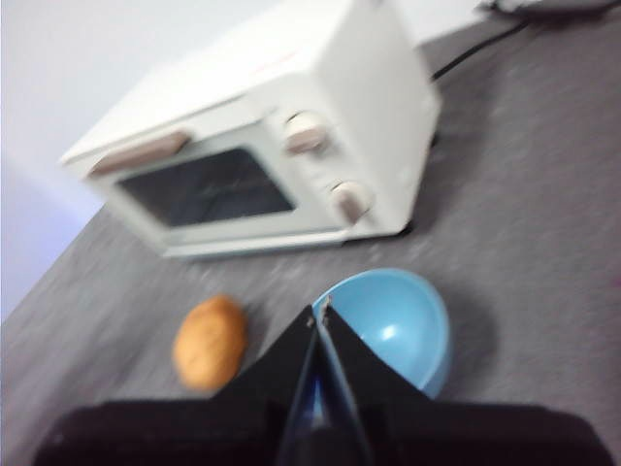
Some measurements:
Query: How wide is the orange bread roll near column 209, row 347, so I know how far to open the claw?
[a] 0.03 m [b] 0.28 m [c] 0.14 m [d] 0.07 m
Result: [d] 0.07 m
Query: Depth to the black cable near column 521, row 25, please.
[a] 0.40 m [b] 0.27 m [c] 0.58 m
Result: [c] 0.58 m
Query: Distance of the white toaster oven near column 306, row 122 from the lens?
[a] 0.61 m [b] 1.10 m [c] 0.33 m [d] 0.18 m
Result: [c] 0.33 m
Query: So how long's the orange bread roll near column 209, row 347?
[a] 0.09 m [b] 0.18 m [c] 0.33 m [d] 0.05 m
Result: [a] 0.09 m
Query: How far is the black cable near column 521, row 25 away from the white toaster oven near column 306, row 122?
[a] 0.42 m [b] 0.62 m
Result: [a] 0.42 m
